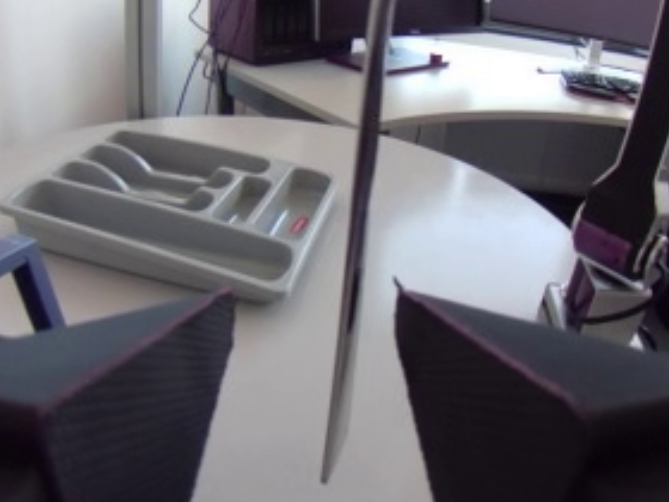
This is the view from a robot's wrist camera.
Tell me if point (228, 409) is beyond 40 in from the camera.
No

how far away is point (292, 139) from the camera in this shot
Its depth is about 93.9 cm.

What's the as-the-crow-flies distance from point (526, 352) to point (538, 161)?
Around 262.4 cm.

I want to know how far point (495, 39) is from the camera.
Looks like 203.8 cm.

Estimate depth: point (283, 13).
135.9 cm, roughly.

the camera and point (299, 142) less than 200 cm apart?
Yes

